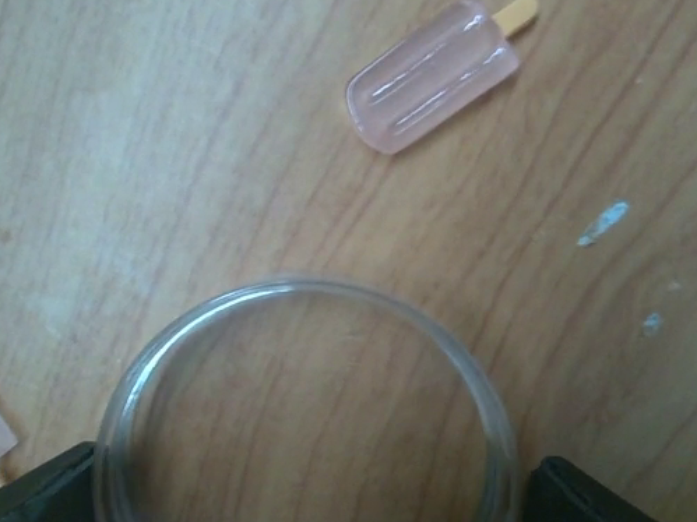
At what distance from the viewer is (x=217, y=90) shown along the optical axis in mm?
94

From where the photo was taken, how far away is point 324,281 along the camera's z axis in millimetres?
96

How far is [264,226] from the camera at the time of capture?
0.10 metres

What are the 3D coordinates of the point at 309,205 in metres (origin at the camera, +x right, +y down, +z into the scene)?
(-0.007, -0.009, 0.095)

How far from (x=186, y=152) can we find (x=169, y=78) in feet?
0.04

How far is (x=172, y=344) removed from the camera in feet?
0.31

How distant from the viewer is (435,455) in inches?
3.82

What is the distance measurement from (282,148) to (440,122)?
27 millimetres

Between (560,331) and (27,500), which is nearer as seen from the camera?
(27,500)

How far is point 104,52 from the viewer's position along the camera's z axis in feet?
0.31

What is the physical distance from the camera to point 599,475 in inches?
3.87

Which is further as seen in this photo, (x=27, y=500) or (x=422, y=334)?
(x=422, y=334)

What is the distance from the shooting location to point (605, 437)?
0.322ft

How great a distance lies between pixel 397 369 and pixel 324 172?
37 millimetres

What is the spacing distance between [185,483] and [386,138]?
0.233 ft

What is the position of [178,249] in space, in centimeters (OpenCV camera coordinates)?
(-3.0, -0.2, 9.5)

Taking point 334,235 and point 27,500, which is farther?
point 334,235

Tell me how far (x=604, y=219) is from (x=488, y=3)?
0.04 metres

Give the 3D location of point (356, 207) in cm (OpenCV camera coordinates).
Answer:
(0.1, -0.9, 9.6)

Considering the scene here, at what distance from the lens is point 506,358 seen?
0.10 metres

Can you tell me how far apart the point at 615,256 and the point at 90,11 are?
0.10m
